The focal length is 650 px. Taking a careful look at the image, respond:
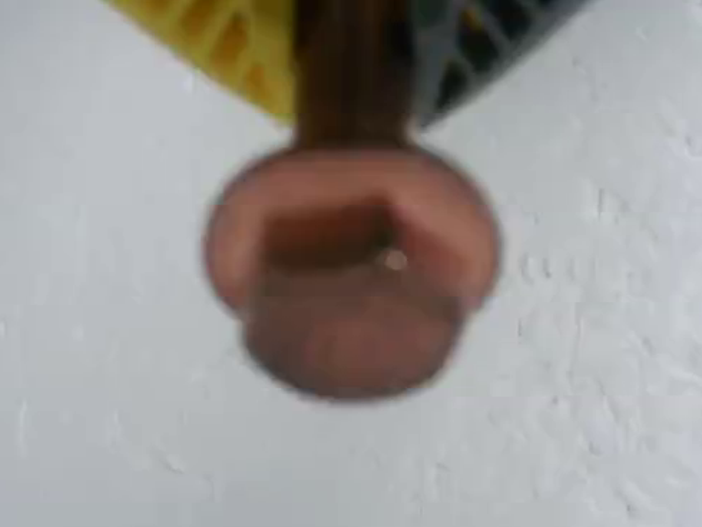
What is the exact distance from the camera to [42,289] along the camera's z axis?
29.2 centimetres

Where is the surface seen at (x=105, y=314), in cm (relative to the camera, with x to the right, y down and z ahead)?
(-10.7, 2.2, 29.1)

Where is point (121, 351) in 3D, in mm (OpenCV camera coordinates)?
(-100, 38, 290)

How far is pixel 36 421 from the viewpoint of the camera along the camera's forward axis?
28.7 centimetres

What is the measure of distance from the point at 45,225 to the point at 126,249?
1.46 inches

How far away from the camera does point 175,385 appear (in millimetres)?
289

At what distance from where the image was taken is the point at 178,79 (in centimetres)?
29.9

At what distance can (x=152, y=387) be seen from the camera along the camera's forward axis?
0.289 meters

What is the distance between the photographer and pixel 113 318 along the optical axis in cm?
29.1

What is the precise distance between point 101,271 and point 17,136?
0.071 meters

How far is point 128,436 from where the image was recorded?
0.287m

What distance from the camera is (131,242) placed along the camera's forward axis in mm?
294

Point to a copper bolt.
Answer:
[351, 252]
